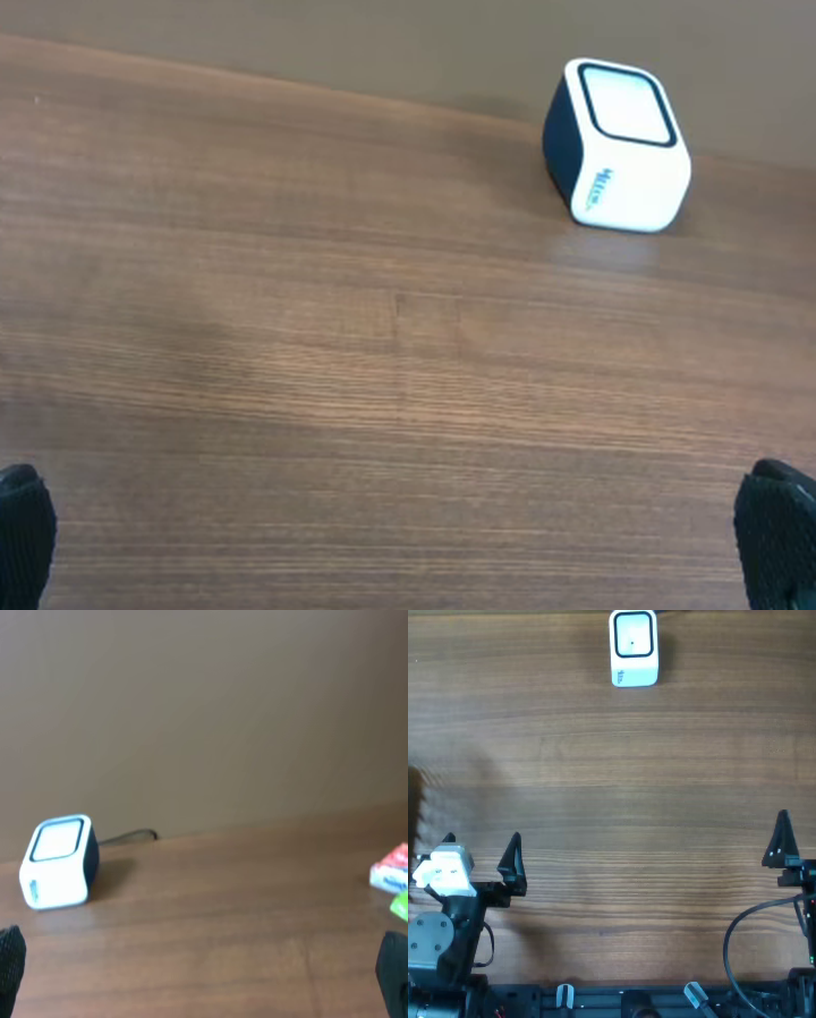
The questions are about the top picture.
[request] In this wrist-cam shot, is the scanner at <624, 144> on the left or the right side of the fingers?
[reply] right
[request] Give me the depth of the scanner at <624, 144>. Give it in centimetres.
[reply] 48.1
